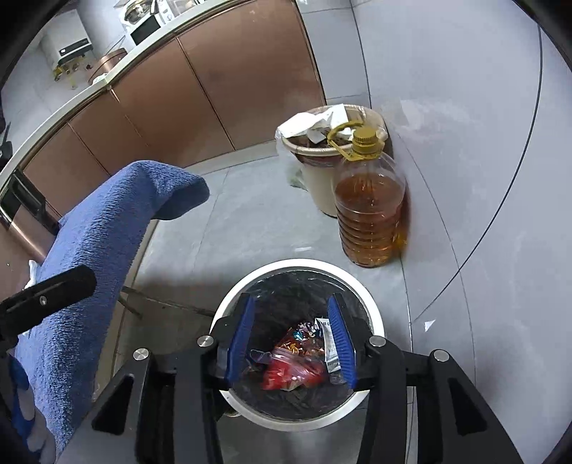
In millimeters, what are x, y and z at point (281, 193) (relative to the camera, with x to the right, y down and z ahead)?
(-34, -186, 822)

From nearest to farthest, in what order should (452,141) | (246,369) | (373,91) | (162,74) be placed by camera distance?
1. (452,141)
2. (246,369)
3. (373,91)
4. (162,74)

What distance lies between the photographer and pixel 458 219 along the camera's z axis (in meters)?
0.202

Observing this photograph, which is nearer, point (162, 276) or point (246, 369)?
point (246, 369)

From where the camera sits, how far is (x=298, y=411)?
9.32 inches

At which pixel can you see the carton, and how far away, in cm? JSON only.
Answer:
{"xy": [326, 338], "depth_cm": 36.8}

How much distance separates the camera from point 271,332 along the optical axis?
1.295ft

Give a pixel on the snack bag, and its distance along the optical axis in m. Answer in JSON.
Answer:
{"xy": [294, 368], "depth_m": 0.335}

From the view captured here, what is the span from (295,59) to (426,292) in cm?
82.1

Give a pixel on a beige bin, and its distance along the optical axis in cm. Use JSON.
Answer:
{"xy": [318, 186], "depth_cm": 58.2}

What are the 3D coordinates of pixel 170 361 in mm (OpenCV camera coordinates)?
(-44, 44, 64)

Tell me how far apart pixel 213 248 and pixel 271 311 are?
0.471 m

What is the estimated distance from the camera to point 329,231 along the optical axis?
665 millimetres

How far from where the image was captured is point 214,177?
41.01 inches

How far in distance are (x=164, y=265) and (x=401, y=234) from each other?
858 millimetres

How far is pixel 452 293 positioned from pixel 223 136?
996 millimetres

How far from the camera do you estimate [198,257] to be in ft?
2.514

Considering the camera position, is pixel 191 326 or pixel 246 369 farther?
pixel 191 326

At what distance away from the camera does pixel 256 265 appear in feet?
2.211

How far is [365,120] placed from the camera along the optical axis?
1.720 feet
